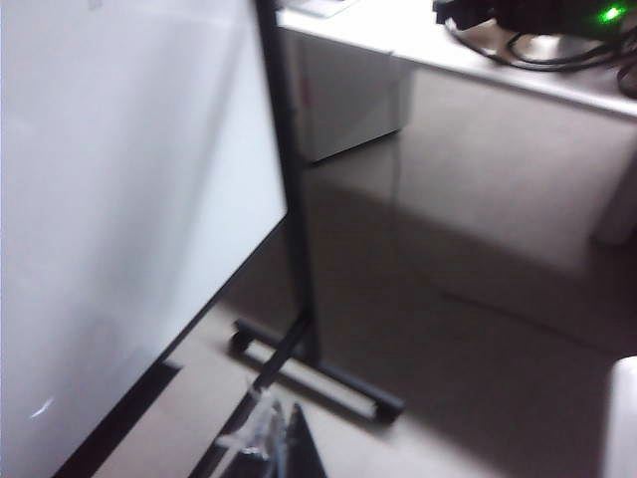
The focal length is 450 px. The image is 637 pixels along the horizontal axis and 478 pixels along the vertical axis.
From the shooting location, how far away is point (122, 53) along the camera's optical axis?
399mm

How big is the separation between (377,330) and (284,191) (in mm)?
786

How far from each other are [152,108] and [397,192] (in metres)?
1.47

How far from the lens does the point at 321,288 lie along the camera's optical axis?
1.53m

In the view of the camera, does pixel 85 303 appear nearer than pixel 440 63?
Yes

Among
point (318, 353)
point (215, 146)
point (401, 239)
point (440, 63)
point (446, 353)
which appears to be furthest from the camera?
point (401, 239)

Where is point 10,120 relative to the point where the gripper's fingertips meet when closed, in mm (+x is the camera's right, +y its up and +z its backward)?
(-225, 126, -240)

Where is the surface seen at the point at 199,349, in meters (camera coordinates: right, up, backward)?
(-0.393, -0.336, -1.397)

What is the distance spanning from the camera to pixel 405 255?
1.61m

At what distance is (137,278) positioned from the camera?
51.1 cm

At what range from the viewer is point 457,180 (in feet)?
6.14

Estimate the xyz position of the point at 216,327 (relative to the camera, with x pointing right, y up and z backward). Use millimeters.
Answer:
(-353, -278, -1446)

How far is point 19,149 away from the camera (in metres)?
0.35

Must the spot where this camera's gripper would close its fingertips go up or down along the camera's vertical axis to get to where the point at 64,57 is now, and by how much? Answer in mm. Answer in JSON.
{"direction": "up", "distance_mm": 181}

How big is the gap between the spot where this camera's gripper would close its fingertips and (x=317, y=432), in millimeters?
1205

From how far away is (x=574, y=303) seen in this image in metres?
1.44

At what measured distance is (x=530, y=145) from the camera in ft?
6.55

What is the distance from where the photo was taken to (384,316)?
4.722ft

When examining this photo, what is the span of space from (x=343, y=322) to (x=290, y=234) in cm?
65.8

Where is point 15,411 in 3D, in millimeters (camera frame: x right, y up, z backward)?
(-294, -162, -427)

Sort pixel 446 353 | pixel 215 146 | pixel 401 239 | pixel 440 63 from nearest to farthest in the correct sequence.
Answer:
pixel 215 146, pixel 440 63, pixel 446 353, pixel 401 239

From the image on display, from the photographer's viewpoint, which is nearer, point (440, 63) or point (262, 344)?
point (440, 63)

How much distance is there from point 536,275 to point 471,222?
0.31 metres

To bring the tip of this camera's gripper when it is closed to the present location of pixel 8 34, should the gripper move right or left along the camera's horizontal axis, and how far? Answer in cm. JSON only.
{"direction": "left", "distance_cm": 21.2}

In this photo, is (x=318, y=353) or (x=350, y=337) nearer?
(x=318, y=353)

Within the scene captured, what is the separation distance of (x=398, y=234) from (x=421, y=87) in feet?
3.59

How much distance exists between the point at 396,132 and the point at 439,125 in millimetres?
214
